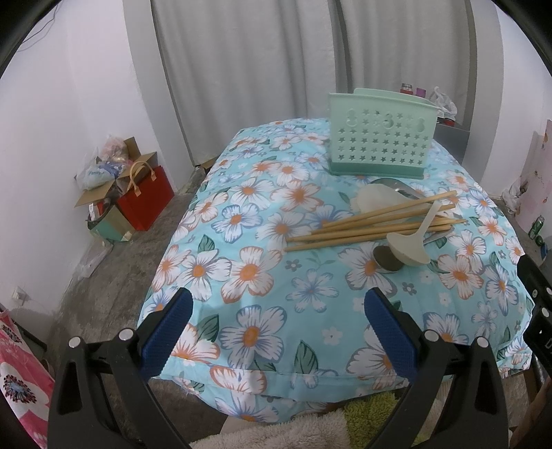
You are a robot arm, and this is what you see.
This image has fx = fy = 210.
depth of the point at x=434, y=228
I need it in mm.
Roughly 226 mm.

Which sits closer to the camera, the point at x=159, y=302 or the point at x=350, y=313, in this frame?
The point at x=350, y=313.

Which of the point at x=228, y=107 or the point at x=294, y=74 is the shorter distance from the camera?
The point at x=294, y=74.

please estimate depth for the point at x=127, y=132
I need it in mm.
Roughly 973 mm.

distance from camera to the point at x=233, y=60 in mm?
Roughly 908 mm.

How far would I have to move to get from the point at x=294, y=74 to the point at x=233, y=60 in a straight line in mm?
Roughly 365 mm.

